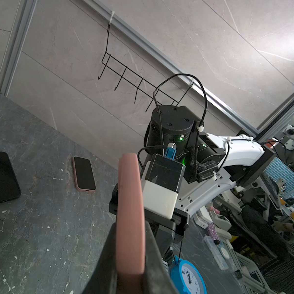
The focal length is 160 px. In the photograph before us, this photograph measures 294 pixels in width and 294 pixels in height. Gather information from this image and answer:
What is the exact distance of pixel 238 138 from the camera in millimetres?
398

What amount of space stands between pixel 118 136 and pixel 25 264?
0.54m

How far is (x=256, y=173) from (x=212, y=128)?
333 mm

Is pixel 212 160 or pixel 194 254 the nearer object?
pixel 212 160

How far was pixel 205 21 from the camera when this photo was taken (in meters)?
0.59

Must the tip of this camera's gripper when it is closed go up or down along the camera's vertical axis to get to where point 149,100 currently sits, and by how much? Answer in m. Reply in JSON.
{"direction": "up", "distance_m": 0.232}

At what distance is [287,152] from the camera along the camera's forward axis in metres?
0.68

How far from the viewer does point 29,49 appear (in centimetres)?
61.1

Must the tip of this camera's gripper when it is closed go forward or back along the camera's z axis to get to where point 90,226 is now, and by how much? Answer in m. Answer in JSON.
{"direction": "forward", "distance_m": 0.377}

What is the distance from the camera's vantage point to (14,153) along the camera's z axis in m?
0.47

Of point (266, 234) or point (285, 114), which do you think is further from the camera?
point (266, 234)

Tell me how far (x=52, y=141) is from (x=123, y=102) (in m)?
0.33

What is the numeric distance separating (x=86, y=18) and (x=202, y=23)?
424 millimetres

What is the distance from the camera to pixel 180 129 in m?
0.22

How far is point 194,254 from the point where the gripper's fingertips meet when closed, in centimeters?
72.3

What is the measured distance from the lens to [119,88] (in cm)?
68.2

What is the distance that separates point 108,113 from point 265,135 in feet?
2.17

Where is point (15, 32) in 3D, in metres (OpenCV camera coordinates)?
(-0.505, -0.409, 0.566)

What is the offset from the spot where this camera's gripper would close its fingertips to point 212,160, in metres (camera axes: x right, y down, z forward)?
(0.123, -0.025, 0.211)

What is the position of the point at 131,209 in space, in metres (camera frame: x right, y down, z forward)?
(-0.007, 0.025, 0.072)

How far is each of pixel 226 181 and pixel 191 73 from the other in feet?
1.32

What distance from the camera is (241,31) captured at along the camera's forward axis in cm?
60.7

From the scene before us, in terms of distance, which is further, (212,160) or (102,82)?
(102,82)

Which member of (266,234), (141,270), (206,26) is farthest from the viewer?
(266,234)

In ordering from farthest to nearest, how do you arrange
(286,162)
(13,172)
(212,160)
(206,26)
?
(286,162), (206,26), (13,172), (212,160)

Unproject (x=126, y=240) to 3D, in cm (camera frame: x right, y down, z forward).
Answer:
(-0.8, 3.4, 6.5)

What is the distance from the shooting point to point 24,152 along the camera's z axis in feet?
1.65
